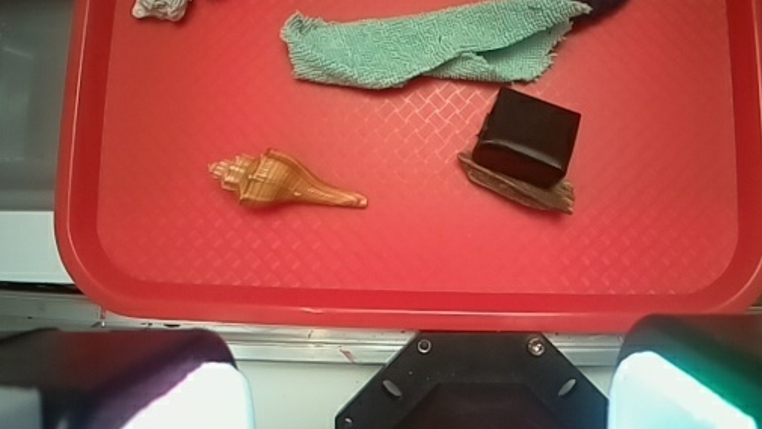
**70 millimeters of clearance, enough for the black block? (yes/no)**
Yes

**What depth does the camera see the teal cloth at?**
The depth of the teal cloth is 283 millimeters.

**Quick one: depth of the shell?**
The estimated depth of the shell from the camera is 272 millimeters.

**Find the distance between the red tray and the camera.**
The camera is separated from the red tray by 277 millimeters.

